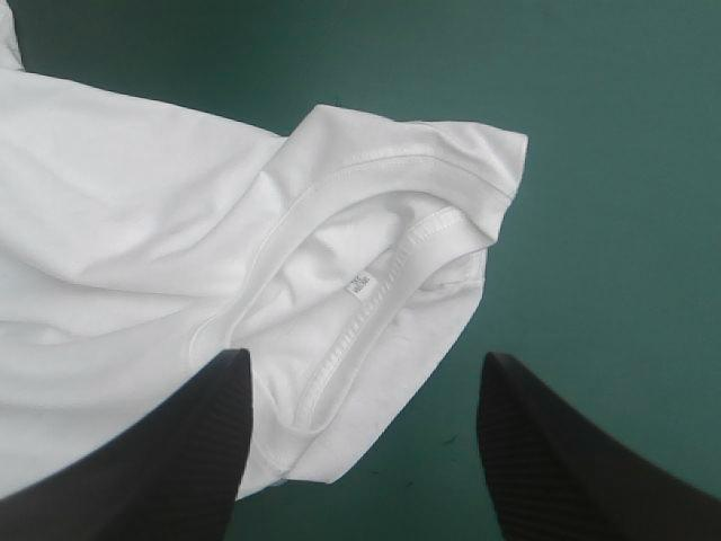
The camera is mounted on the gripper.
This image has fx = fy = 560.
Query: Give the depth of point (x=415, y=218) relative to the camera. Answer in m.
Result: 0.303
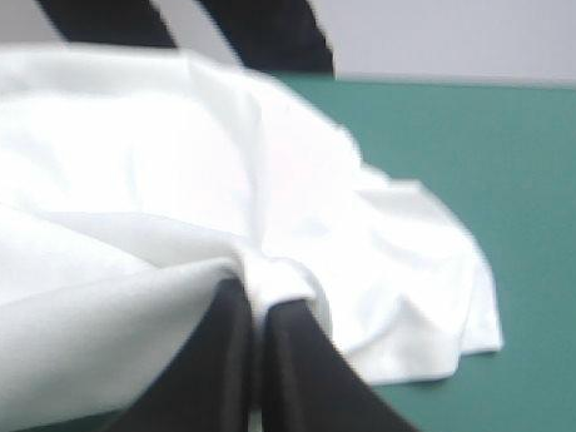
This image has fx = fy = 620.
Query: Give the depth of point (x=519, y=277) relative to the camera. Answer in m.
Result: 0.387
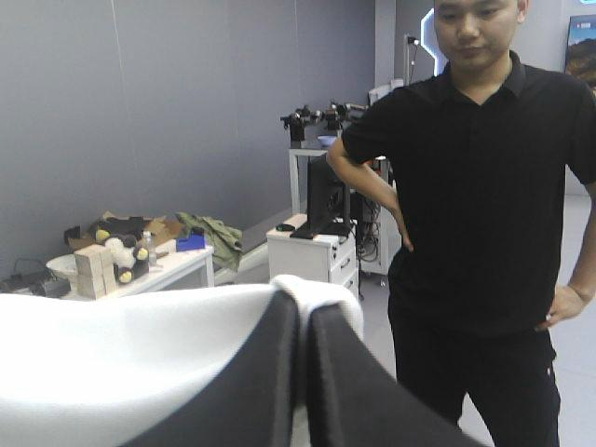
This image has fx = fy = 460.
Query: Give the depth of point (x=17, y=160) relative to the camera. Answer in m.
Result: 2.162
